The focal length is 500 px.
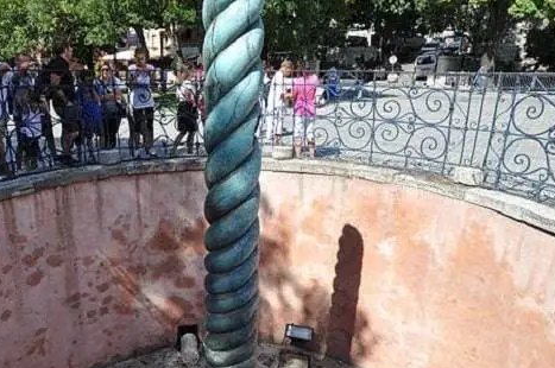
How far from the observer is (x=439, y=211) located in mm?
5765

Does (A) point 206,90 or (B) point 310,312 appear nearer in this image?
(A) point 206,90

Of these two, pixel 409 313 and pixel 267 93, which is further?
pixel 267 93

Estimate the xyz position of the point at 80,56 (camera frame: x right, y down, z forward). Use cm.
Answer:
(-956, -615, 2380)

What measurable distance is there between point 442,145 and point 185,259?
4531 millimetres

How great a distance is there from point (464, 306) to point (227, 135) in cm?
414

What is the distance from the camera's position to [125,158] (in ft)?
20.9

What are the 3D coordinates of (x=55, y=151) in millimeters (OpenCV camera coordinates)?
(-2762, -402, 6018)

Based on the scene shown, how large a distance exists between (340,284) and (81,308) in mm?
3451

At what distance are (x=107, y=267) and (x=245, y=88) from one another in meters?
4.55

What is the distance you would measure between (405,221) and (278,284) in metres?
2.04

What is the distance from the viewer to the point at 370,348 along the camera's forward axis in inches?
263

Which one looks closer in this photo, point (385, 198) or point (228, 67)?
point (228, 67)

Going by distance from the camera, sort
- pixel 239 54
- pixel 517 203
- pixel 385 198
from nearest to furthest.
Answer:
pixel 239 54 → pixel 517 203 → pixel 385 198

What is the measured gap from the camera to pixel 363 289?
654 cm

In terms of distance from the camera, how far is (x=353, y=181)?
6289mm

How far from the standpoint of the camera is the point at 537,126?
10.6 metres

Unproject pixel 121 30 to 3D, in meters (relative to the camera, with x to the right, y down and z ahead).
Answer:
(-4.84, -4.74, 15.38)

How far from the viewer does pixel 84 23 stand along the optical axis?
1898 cm

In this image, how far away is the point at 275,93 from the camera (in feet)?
25.2

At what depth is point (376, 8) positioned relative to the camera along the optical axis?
32446 millimetres

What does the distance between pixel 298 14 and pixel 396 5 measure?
20.3 meters

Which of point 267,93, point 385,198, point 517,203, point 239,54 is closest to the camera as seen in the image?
point 239,54
